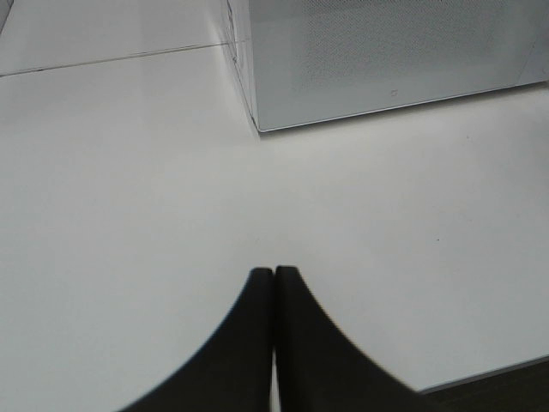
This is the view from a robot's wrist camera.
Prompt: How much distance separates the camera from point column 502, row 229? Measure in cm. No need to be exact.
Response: 41cm.

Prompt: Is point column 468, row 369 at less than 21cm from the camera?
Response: No.

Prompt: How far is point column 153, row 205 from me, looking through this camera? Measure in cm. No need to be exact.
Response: 45cm.

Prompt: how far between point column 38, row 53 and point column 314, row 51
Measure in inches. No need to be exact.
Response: 18in.

